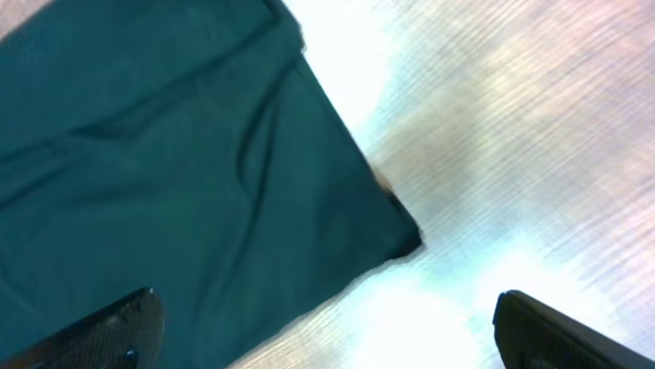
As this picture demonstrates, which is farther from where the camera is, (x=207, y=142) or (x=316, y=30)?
(x=207, y=142)

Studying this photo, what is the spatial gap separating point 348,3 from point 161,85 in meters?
0.18

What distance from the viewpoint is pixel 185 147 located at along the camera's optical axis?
0.32 metres

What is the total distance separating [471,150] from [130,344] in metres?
0.28

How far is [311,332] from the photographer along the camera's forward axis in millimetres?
338

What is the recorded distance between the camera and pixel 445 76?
0.28m

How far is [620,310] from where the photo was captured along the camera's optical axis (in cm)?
30.0

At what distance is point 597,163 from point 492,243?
4.07 inches

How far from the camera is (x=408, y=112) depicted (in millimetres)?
292

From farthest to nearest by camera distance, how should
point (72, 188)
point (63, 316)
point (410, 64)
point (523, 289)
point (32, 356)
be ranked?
point (63, 316), point (72, 188), point (523, 289), point (410, 64), point (32, 356)

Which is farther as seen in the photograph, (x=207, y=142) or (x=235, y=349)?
(x=235, y=349)

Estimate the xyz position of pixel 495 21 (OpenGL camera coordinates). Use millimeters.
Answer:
(131, 127, -272)

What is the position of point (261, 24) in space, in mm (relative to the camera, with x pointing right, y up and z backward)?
(-55, 133, -292)

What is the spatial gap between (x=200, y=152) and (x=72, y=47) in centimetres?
14.7

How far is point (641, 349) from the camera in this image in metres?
0.30

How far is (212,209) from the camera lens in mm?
327

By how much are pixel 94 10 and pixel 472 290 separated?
16.24 inches

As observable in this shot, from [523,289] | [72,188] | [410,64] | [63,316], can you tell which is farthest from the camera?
[63,316]

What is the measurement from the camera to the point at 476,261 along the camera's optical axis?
0.31m

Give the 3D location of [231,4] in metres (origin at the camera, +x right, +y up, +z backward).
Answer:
(-0.080, 0.150, -0.291)

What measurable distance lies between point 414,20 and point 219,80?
17.1 centimetres

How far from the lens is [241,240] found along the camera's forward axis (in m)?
0.33

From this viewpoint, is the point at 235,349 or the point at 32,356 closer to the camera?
the point at 32,356
